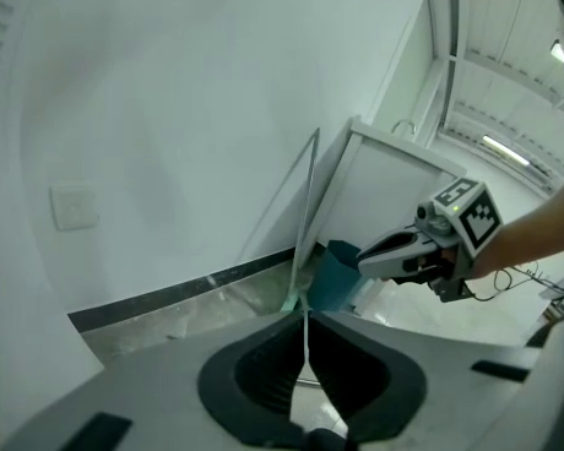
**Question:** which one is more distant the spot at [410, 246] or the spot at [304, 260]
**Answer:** the spot at [304, 260]

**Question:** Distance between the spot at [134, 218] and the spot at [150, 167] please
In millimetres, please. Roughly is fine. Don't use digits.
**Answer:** one hundred twenty-five millimetres

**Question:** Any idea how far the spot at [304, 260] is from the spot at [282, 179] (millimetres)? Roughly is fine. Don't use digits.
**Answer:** five hundred forty-seven millimetres

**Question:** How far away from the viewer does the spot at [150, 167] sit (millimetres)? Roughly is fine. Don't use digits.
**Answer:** three hundred forty-three millimetres

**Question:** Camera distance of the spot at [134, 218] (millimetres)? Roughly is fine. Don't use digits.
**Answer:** three hundred seventy-two millimetres

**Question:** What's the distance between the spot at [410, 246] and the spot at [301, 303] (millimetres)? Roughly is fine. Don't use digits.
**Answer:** seven hundred thirty-one millimetres

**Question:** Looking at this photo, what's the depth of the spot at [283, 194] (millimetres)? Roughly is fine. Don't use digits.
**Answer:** seven hundred ten millimetres

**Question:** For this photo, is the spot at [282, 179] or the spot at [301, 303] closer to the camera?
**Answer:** the spot at [282, 179]

